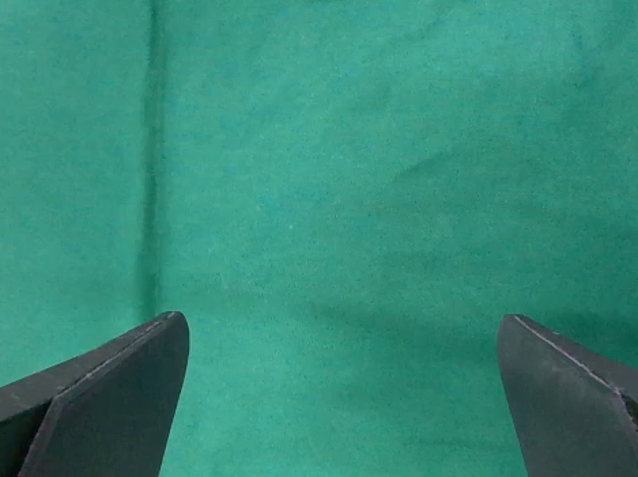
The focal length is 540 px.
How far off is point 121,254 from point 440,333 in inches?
6.01

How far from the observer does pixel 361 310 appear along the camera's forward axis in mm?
224

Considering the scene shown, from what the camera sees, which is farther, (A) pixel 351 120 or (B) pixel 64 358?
(B) pixel 64 358

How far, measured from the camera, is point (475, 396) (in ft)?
0.689

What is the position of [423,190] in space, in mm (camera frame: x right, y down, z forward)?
(42, -19, 213)

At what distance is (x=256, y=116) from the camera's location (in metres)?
0.234

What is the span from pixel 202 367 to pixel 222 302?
33mm

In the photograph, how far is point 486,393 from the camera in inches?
8.21

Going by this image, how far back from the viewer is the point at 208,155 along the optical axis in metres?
0.242

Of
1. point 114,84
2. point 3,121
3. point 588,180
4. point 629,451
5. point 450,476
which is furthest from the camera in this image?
point 3,121

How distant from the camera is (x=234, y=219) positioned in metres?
0.240

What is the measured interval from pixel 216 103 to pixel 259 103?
2.0 centimetres

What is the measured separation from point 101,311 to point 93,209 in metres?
0.050

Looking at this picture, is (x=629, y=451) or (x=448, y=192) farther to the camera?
(x=448, y=192)

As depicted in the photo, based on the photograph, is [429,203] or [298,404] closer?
[429,203]

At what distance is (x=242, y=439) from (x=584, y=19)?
22.3cm

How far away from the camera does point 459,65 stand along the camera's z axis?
206 millimetres

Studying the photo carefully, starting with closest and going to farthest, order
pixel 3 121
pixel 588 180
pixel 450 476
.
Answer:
pixel 588 180 → pixel 450 476 → pixel 3 121

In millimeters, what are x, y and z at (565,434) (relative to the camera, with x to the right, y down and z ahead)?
(47, 37, 99)

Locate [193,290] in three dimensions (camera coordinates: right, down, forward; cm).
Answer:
(-5.7, 2.4, 24.8)

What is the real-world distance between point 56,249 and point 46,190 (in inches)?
1.16

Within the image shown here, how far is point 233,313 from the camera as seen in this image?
0.243 metres

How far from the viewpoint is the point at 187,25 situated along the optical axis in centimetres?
24.2
